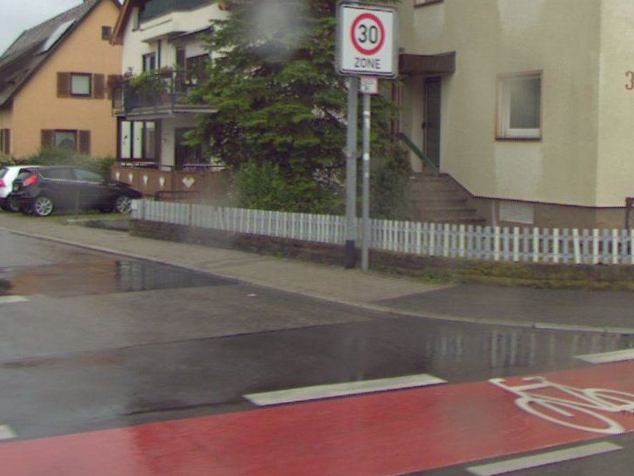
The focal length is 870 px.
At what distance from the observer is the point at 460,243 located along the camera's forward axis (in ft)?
37.0

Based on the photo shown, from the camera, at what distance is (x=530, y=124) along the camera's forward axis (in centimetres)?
1618

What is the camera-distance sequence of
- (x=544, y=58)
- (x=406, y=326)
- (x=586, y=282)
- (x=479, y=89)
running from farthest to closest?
(x=479, y=89) > (x=544, y=58) > (x=406, y=326) > (x=586, y=282)

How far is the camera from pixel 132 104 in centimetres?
2877

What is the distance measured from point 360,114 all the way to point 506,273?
7338 millimetres

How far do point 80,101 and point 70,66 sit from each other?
1655 millimetres

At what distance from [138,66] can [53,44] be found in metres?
13.9

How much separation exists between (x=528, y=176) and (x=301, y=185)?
4.22m

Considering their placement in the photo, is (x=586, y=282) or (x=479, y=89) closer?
(x=586, y=282)

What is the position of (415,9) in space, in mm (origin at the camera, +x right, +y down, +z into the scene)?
(2151, -4834, 18838)

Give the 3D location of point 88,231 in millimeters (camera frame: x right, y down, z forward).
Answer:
(-4513, -129, 17050)

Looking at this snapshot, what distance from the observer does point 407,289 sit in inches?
434

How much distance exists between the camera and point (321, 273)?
10857 mm

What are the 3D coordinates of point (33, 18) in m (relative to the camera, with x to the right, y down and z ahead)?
(-17.32, -12.79, 51.65)

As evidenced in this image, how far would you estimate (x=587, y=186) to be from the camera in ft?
48.3

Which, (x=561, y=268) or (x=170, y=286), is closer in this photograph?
(x=561, y=268)

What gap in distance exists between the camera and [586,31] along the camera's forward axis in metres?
14.5

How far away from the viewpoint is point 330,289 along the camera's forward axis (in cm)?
969

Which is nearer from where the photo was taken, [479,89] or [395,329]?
[395,329]

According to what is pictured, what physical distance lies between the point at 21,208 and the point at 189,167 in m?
5.00

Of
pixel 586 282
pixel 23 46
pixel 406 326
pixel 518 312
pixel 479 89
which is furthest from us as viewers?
pixel 23 46

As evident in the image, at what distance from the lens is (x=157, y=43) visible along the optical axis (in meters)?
31.6

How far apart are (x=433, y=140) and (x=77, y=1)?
28826 mm
